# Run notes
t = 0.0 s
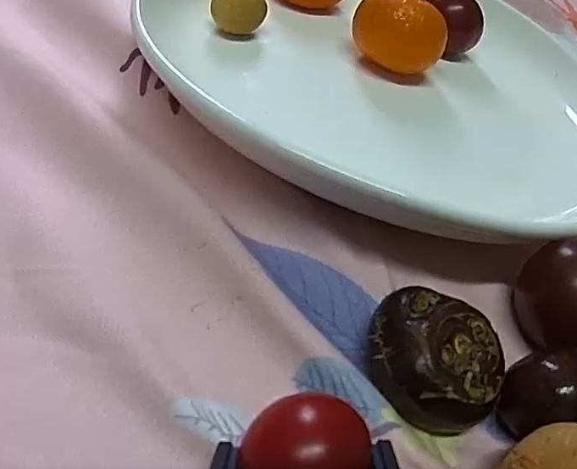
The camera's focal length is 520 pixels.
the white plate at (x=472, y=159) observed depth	22.0cm
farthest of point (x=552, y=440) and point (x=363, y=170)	Point (x=363, y=170)
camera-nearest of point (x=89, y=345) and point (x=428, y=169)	Point (x=89, y=345)
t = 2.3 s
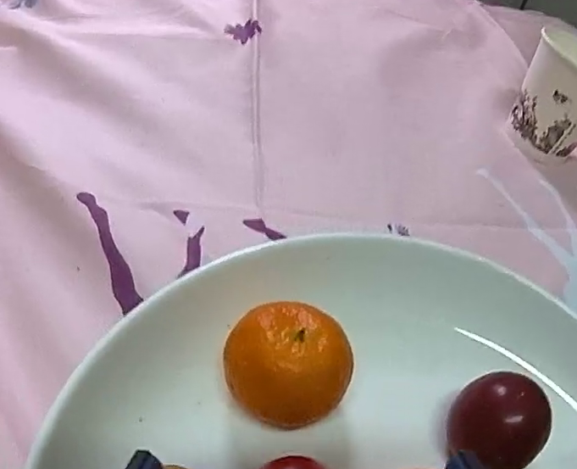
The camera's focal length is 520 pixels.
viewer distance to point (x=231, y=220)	25.6cm
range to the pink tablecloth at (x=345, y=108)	33.7cm
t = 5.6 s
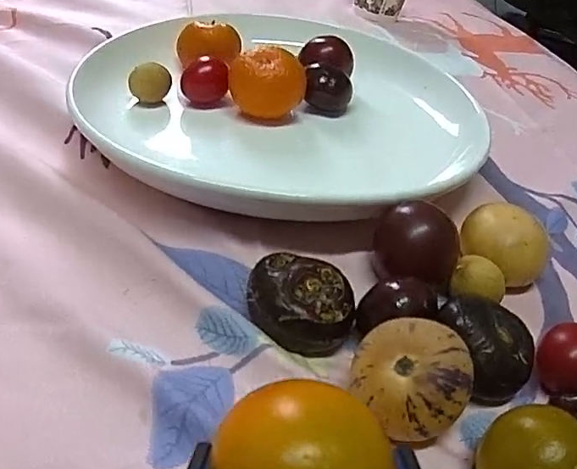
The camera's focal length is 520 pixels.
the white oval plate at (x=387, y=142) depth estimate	31.8cm
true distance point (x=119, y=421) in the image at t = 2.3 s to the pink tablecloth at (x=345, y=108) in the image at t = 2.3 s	24.8cm
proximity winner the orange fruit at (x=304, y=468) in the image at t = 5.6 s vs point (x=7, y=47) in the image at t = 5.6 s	The orange fruit at (x=304, y=468) in the image at t = 5.6 s
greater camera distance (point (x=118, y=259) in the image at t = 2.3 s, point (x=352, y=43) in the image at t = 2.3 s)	Point (x=352, y=43) in the image at t = 2.3 s
